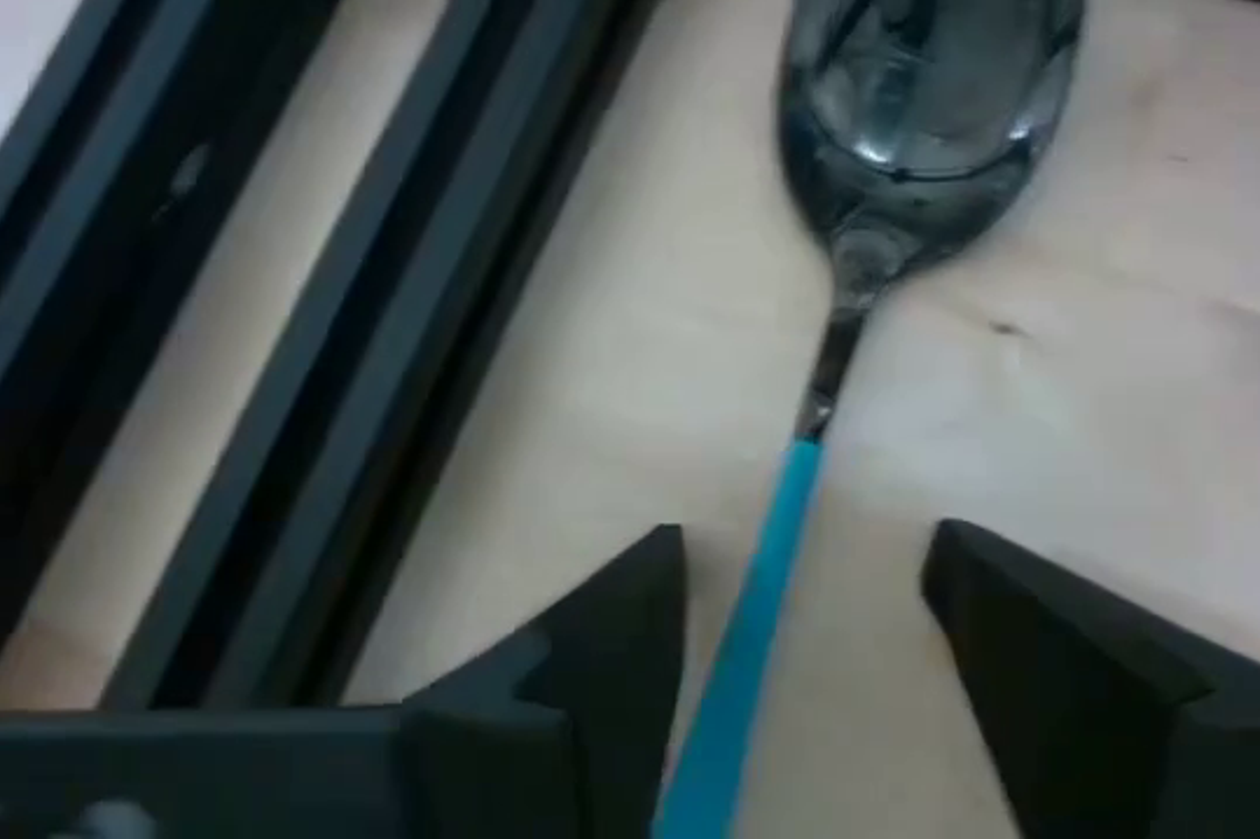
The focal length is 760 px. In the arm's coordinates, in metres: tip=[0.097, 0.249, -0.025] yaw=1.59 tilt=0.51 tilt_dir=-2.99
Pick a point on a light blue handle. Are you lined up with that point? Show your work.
Light blue handle: at (763, 592)
Going straight down, the gripper lands at: (815, 558)
Offset right in the image ≈ -0.007 m
Offset up in the image ≈ -0.004 m
Image right, in the arm's axes = (cos(yaw), sin(yaw)) = (cos(1.59), sin(1.59)) = (-0.019, 1.000)
Image up, in the arm's axes = (-sin(yaw), cos(yaw)) = (-1.000, -0.019)
Move = offset right × image right + offset up × image up = -0.007 × (-0.019, 1.000) + (-0.004) × (-1.000, -0.019) = (0.004, -0.007) m
Target = tip + move = (0.097, 0.249) + (0.004, -0.007) = (0.101, 0.242) m
Length of the move = √(0.004² + (-0.007)²) = 0.008 m
Lined up (within 0.02 m)? 0.008 < 0.02, so yes
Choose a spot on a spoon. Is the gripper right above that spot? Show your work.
Spoon: at (831, 370)
Going straight down, the gripper lands at: (815, 558)
Offset right in the image ≈ 0.002 m
Offset up in the image ≈ 0.025 m
Image right, in the arm's axes = (cos(yaw), sin(yaw)) = (cos(1.59), sin(1.59)) = (-0.019, 1.000)
Image up, in the arm's axes = (-sin(yaw), cos(yaw)) = (-1.000, -0.019)
Move = offset right × image right + offset up × image up = 0.002 × (-0.019, 1.000) + 0.025 × (-1.000, -0.019) = (-0.025, 0.002) m
Target = tip + move = (0.097, 0.249) + (-0.025, 0.002) = (0.072, 0.251) m
Length of the move = √((-0.025)² + 0.002²) = 0.025 m
Lined up (within 0.02 m)? 0.025 ≥ 0.02, so no
